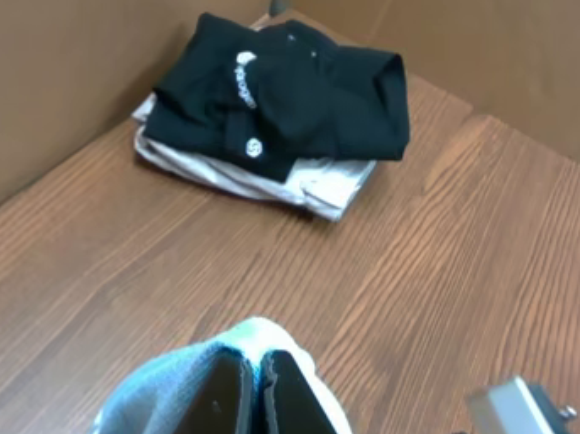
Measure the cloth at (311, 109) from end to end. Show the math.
Actual size ≈ 28.9 cm
Endpoints: (174, 65), (408, 140)
Apparent size = √((408 − 174)² + (140 − 65)²) = 246 px
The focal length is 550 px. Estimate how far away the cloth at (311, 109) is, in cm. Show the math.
Distance from the camera = focal length × actual size / apparent size = 550 × 28.9 / 246 = 64.6 cm
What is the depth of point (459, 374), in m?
0.588
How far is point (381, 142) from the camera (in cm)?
63.0
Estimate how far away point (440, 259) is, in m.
0.691
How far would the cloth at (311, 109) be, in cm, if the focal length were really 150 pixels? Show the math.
Distance from the camera = focal length × actual size / apparent size = 150 × 28.9 / 246 = 17.6 cm
